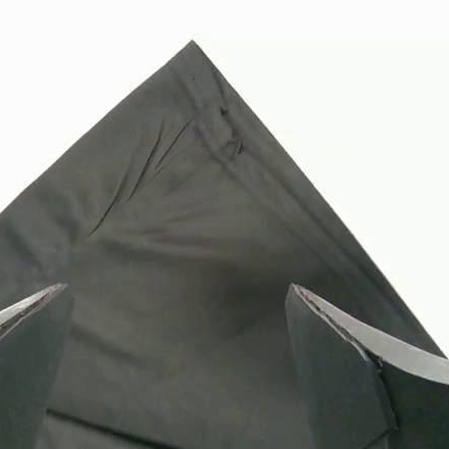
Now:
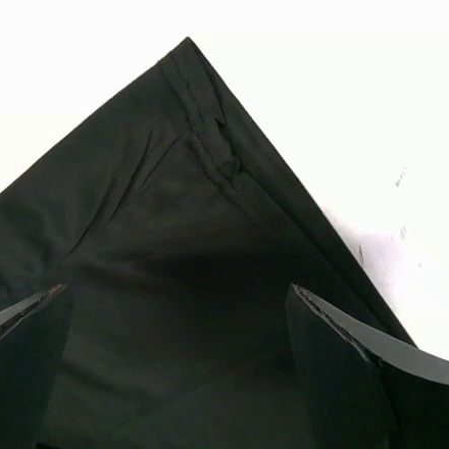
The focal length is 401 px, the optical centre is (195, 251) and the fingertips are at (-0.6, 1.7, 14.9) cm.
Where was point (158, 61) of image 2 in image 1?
[168, 61]
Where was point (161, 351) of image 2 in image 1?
[176, 320]
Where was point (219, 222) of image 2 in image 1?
[225, 197]
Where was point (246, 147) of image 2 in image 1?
[246, 130]
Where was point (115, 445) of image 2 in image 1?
[133, 414]
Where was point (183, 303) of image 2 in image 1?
[195, 274]
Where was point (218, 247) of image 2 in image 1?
[225, 220]
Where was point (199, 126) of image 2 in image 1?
[204, 113]
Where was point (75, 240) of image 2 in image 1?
[97, 219]
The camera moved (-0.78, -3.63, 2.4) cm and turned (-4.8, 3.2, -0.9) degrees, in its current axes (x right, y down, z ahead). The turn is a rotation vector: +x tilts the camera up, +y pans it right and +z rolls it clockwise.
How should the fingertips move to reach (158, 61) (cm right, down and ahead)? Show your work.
Match in image 1: (168, 61)
Lens distortion: small
Corrected for the turn = (168, 61) rotated by (4.8, -3.2, 0.9) degrees = (147, 16)
Shift in y = 16 - 61 = -45 px
Pixels from centre = 16 - 251 = -235 px
Depth = (focal length * move down - pixels from centre * move ahead) / shift = (401 * (-3.63) - (-235) * 2.4) / (-45) = (-1455.63 - (-564)) / (-45) = -891.63 / (-45) = 19.8 cm
Right of the camera = (x - centre x) * depth / focal length = (158 - 195) * 19.8 / 401 = -1.8 cm
Down from the camera = (y - centre y) * depth / focal length = (61 - 251) * 19.8 / 401 = -9.4 cm
From the fingertips = (right, down, depth) - fingertips = (-1.8, -9.4, 19.8) - (-0.6, 1.7, 14.9) = (-1.2, -11.1, 4.9) cm
Between the fingers? no
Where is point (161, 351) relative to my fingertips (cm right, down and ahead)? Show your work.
Match in image 1: (176, 320)
Lens distortion: small
Corrected for the turn = (176, 320) rotated by (4.8, -3.2, 0.9) degrees = (153, 286)
Shift in y = 286 - 351 = -65 px
Pixels from centre = 286 - 251 = 35 px
Depth = (focal length * move down - pixels from centre * move ahead) / shift = (401 * (-3.63) - 35 * 2.4) / (-65) = (-1455.63 - 84) / (-65) = -1539.63 / (-65) = 23.7 cm
Right of the camera = (x - centre x) * depth / focal length = (161 - 195) * 23.7 / 401 = -2.0 cm
Down from the camera = (y - centre y) * depth / focal length = (351 - 251) * 23.7 / 401 = 5.9 cm
From the fingertips = (right, down, depth) - fingertips = (-2.0, 5.9, 23.7) - (-0.6, 1.7, 14.9) = (-1.4, 4.2, 8.8) cm
Between the fingers? no
